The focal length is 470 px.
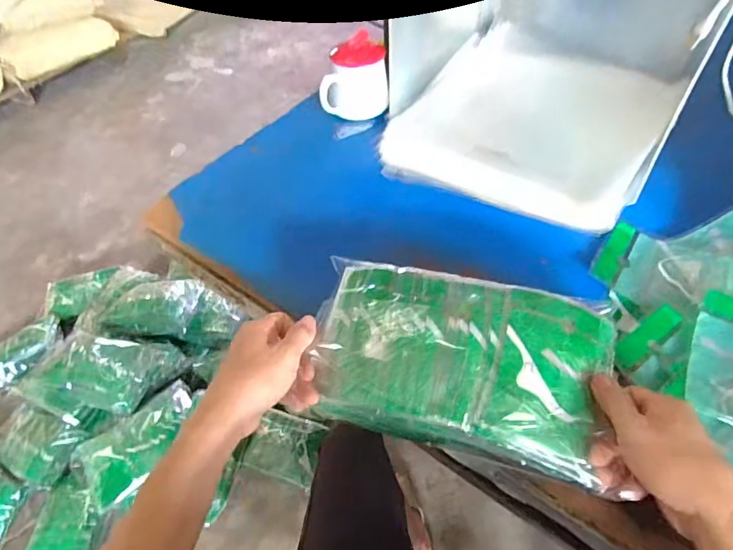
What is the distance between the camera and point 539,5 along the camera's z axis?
780 mm

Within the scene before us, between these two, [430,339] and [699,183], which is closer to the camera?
[430,339]

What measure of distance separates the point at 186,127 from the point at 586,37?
68.88 inches

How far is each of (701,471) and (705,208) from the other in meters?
0.365

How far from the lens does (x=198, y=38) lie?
2.524 meters

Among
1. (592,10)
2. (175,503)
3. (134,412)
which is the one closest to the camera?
(175,503)

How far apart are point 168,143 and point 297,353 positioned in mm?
1902

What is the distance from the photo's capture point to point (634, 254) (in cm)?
54.1

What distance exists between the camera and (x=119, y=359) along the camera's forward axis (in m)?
1.125

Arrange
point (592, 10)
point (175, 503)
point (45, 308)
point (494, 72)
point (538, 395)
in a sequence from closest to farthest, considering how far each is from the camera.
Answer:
1. point (175, 503)
2. point (538, 395)
3. point (592, 10)
4. point (494, 72)
5. point (45, 308)

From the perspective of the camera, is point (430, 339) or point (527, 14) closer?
point (430, 339)

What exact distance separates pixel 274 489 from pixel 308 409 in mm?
781

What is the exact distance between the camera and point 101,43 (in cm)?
221.3

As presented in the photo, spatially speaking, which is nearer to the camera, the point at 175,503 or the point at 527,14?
the point at 175,503

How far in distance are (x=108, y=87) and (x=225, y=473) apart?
6.526ft

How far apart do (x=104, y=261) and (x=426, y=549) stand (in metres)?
1.357

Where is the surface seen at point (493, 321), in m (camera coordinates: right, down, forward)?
(0.109, 0.040, 0.403)

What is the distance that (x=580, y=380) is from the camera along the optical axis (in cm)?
39.9

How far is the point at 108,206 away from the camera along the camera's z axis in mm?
1691

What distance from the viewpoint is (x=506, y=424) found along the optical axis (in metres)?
0.370

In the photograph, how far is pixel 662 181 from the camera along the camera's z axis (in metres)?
0.591

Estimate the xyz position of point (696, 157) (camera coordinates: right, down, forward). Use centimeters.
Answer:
(41.7, -14.9, 59.6)

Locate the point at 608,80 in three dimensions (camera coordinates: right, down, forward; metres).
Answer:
(0.401, -0.321, 0.780)
